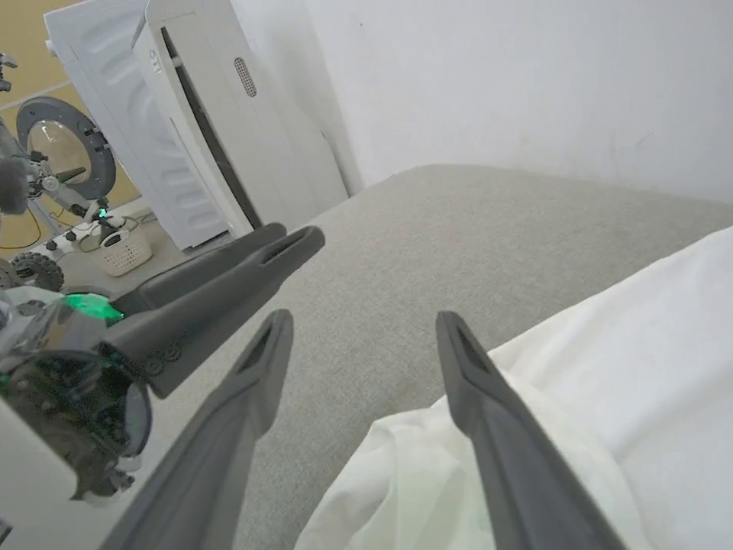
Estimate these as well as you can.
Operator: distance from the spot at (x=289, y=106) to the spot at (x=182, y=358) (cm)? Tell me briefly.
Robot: Approximately 89.6cm.
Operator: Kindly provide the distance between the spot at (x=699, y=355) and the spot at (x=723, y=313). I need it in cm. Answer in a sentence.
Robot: They're about 3.8cm apart.
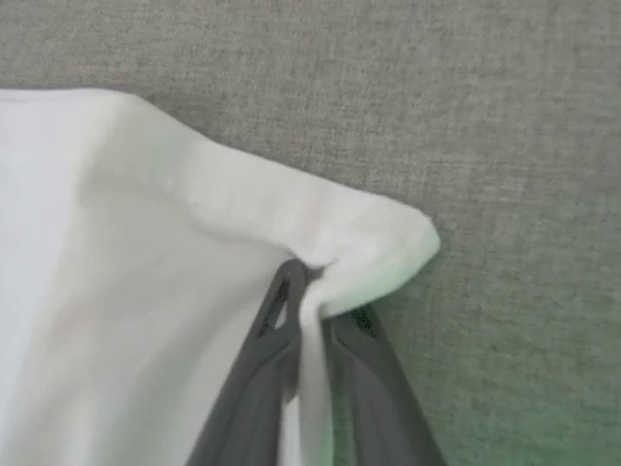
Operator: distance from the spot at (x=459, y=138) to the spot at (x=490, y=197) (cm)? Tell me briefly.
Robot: Approximately 1.7cm.
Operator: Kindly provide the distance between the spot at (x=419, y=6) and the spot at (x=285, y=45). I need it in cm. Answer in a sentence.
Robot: They're about 3.8cm apart.
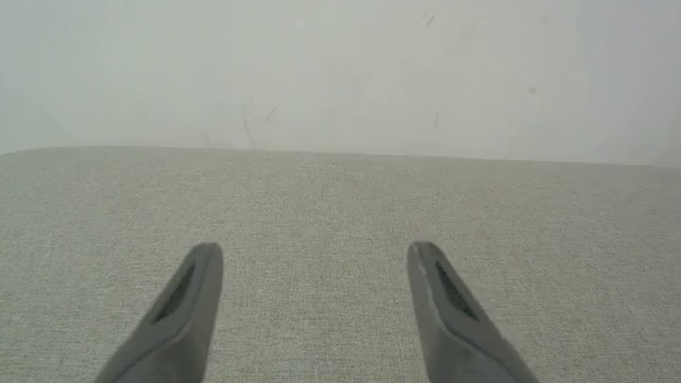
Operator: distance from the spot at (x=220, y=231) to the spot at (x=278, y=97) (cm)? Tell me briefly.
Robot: Approximately 33.0cm.
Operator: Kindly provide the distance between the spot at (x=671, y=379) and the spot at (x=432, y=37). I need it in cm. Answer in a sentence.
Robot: They're about 46.7cm apart.
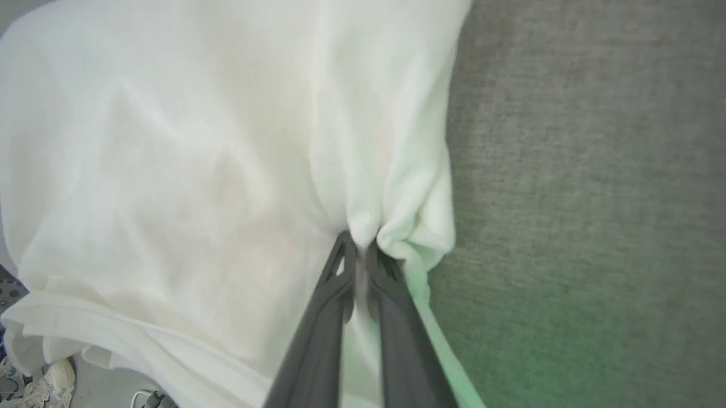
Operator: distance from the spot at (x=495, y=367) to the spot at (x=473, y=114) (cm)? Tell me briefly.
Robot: Approximately 7.2cm.
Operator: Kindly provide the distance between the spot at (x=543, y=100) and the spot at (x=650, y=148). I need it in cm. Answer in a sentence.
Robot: They're about 2.6cm apart.
